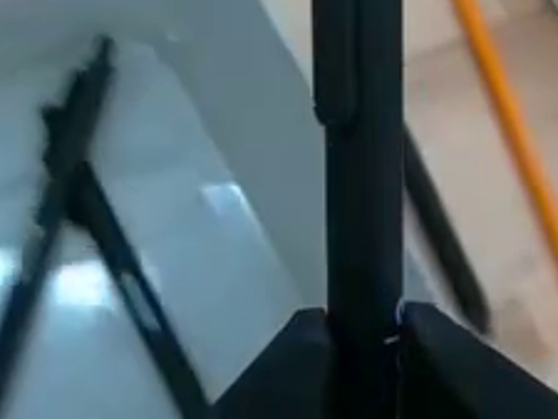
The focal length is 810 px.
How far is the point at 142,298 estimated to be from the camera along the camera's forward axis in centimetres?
26.0

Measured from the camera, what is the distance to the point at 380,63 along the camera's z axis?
0.097m

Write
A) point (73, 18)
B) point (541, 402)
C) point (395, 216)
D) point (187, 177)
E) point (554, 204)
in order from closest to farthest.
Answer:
1. point (541, 402)
2. point (395, 216)
3. point (73, 18)
4. point (187, 177)
5. point (554, 204)

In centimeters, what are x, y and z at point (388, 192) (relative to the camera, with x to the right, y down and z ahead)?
(1.3, -0.2, 9.9)

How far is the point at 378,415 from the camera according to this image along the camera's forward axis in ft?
0.328

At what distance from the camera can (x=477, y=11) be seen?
322mm

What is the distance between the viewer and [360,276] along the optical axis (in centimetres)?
9.9

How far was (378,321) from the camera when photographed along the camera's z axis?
99 mm

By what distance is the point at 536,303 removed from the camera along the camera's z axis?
0.981 feet

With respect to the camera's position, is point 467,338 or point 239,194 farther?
point 239,194

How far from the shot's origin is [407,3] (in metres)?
0.321

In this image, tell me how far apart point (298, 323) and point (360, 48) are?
0.114 feet

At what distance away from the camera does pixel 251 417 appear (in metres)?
0.073

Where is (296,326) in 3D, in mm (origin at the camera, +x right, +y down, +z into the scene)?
(2, 14, 99)

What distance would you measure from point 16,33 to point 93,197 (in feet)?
0.185

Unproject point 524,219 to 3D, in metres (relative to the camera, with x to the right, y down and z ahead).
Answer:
(0.094, 0.004, 0.307)

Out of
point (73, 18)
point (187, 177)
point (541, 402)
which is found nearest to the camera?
point (541, 402)

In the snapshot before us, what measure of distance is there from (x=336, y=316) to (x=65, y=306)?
17.5 centimetres

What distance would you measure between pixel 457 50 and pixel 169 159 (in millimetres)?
125

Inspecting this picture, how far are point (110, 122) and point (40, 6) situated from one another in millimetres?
48

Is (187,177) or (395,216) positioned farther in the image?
(187,177)

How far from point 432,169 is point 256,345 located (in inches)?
3.76

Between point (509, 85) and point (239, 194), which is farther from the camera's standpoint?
point (509, 85)
